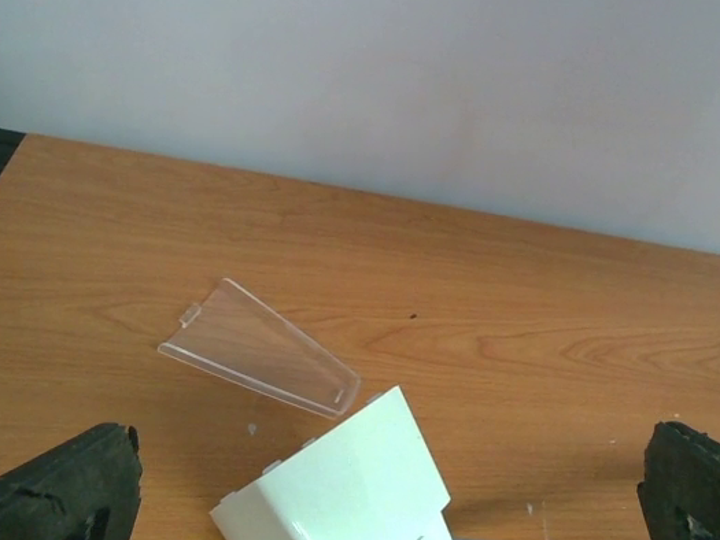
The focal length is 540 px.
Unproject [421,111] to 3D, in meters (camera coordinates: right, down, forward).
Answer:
(0.062, -0.159, 0.534)

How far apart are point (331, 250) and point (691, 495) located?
444 mm

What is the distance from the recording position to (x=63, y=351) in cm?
36.9

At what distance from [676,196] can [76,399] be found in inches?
26.26

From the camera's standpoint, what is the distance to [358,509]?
24.1cm

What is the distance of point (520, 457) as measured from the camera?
1.349 ft

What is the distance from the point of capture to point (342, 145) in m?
0.56

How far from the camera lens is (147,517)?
31.4cm

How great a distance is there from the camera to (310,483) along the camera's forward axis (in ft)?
0.77

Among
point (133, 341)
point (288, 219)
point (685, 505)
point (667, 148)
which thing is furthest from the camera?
point (667, 148)

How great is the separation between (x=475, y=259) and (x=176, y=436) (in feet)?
1.12

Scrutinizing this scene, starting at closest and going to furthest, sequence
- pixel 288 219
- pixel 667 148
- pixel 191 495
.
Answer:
pixel 191 495
pixel 288 219
pixel 667 148

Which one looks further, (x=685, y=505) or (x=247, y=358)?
(x=247, y=358)

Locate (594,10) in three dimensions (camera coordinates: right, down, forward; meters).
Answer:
(0.212, -0.235, 0.470)

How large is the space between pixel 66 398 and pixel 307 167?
325 mm

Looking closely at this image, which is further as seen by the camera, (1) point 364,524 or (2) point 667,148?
(2) point 667,148

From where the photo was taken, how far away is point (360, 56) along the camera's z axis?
490 millimetres

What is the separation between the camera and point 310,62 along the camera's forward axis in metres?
0.49

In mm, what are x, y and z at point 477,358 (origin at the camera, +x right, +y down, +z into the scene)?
(104, 77, 468)

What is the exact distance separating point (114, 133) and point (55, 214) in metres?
0.12

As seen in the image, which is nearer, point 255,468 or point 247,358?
point 255,468

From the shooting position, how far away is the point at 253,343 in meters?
0.41

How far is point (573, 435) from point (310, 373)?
226mm
